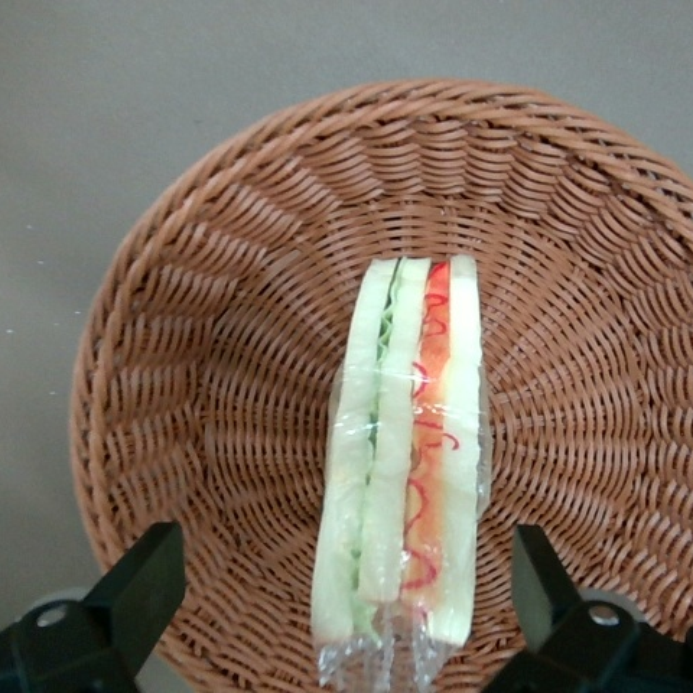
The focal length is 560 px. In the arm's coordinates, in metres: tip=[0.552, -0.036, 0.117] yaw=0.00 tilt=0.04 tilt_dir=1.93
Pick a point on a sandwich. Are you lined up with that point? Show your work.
Sandwich: at (404, 461)
Where the gripper would land: (353, 526)
Gap right in the picture ≈ 0.016 m
Gap up in the picture ≈ 0.015 m
Picture right, in the arm's axes = (cos(yaw), sin(yaw)) = (cos(0.00), sin(0.00)) = (1.000, 0.000)
Picture up, in the arm's axes = (-sin(yaw), cos(yaw)) = (0.000, 1.000)
Move = gap right × picture right + gap up × picture up = 0.016 × (1.000, 0.000) + 0.015 × (0.000, 1.000) = (0.016, 0.015) m
Target = tip + move = (0.552, -0.036) + (0.016, 0.015) = (0.568, -0.021) m
Length of the move = √(0.016² + 0.015²) = 0.022 m
Lined up (within 0.02 m)? 0.022 ≥ 0.02, so no
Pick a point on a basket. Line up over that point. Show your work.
Basket: at (217, 363)
Where the gripper would land: (353, 526)
Gap right in the picture ≈ -0.073 m
Gap up in the picture ≈ 0.036 m
Picture right, in the arm's axes = (cos(yaw), sin(yaw)) = (cos(0.00), sin(0.00)) = (1.000, 0.000)
Picture up, in the arm's axes = (-sin(yaw), cos(yaw)) = (0.000, 1.000)
Move = gap right × picture right + gap up × picture up = -0.073 × (1.000, 0.000) + 0.036 × (0.000, 1.000) = (-0.073, 0.036) m
Target = tip + move = (0.552, -0.036) + (-0.073, 0.036) = (0.479, 0.000) m
Length of the move = √((-0.073)² + 0.036²) = 0.081 m
Lined up already (within 0.02 m)? 0.081 ≥ 0.02, so no
